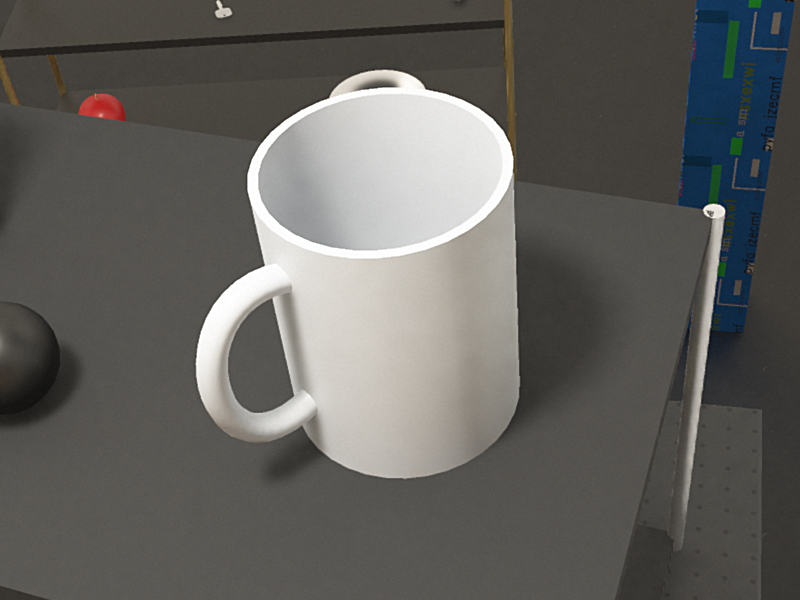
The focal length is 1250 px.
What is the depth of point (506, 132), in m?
1.825
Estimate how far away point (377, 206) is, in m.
0.460
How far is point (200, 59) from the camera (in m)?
2.769
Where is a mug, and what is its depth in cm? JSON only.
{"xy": [381, 320], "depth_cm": 38.6}
